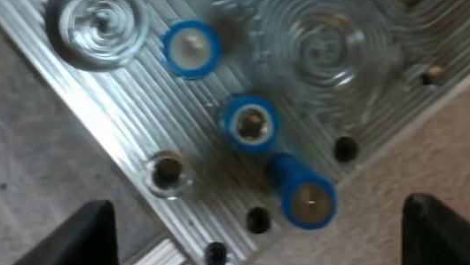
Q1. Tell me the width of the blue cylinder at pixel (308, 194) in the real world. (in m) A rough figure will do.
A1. My estimate is 0.02 metres.

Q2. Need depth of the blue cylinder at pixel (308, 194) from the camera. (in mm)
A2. I'd estimate 195 millimetres.

